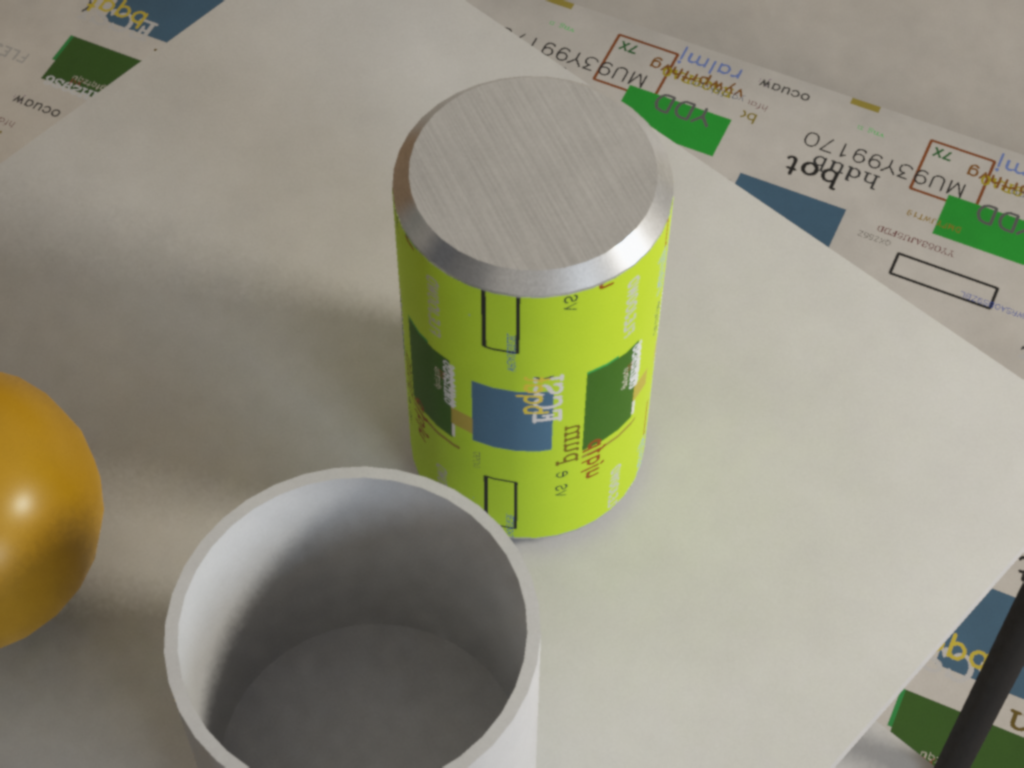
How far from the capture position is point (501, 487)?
20.19 inches

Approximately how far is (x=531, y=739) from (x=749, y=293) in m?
0.181

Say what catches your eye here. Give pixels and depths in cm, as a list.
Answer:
- can [531,296]: 44.0 cm

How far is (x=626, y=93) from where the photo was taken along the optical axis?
130.3 cm

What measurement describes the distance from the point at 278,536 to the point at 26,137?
87.6 cm

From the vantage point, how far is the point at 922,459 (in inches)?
21.81

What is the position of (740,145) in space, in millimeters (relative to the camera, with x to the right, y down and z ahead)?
(150, -156, 1279)

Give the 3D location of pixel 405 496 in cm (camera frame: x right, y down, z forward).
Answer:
(-2.5, 2.7, 46.1)

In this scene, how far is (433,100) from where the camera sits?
2.057 ft

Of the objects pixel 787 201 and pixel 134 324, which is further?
pixel 787 201

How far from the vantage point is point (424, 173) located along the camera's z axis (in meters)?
0.454

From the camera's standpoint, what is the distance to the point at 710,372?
0.570m

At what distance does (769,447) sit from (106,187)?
22.1 centimetres

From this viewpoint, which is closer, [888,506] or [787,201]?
[888,506]

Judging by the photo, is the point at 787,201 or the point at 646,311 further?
the point at 787,201

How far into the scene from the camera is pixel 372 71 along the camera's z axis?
0.634 m

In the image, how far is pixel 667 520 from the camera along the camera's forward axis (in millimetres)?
543

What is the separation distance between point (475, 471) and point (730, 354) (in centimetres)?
10.2
